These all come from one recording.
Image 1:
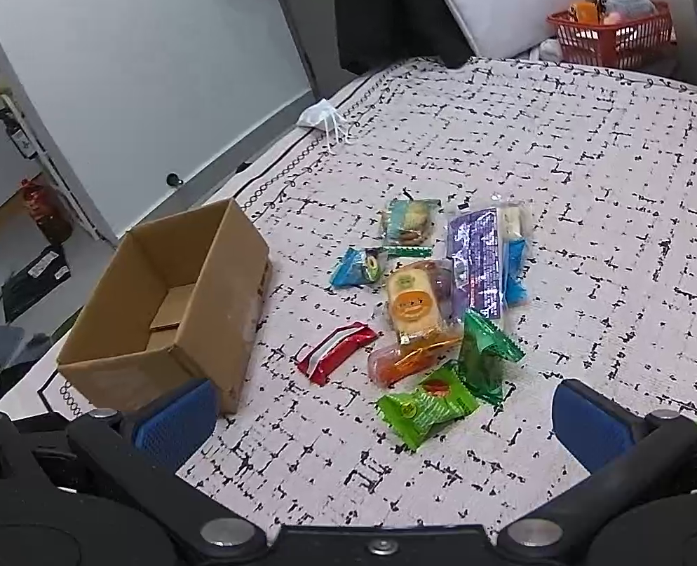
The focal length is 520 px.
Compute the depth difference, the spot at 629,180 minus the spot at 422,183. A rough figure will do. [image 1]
-120 mm
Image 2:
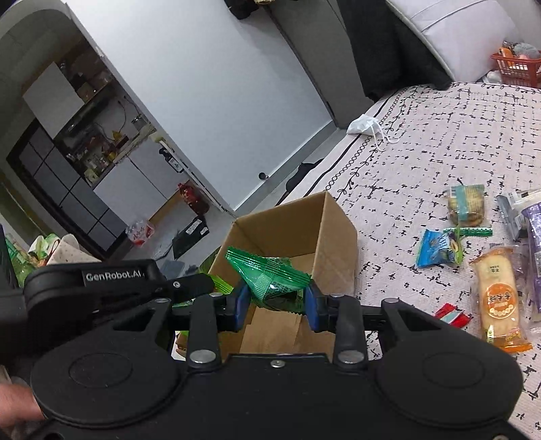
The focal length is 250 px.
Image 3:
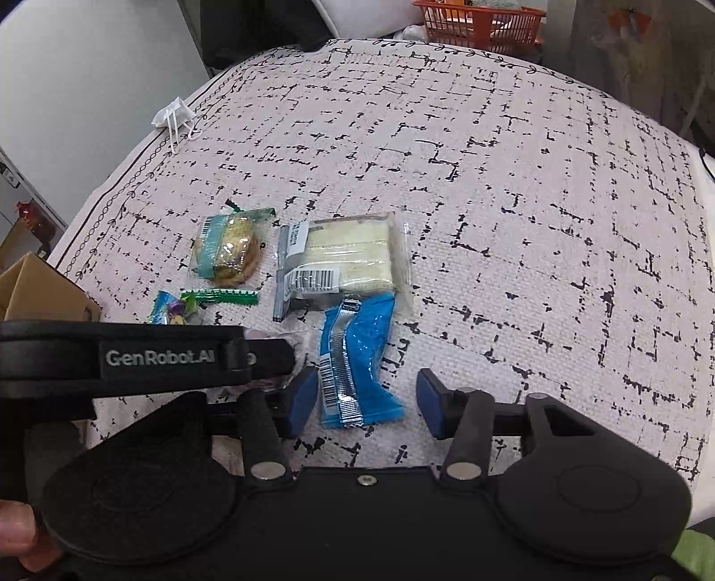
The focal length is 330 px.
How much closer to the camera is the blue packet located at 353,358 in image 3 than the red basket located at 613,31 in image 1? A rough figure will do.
436 mm
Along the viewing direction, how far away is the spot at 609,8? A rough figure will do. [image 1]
664 mm
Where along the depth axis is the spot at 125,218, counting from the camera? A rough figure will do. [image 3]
298 mm
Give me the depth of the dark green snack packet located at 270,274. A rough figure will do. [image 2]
132 mm
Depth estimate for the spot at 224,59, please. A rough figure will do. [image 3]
424 mm
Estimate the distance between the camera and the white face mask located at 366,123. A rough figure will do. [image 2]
450 mm
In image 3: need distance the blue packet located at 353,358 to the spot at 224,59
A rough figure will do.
557 mm
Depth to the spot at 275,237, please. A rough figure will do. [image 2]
358 mm
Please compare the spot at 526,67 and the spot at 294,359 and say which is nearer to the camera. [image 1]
the spot at 294,359
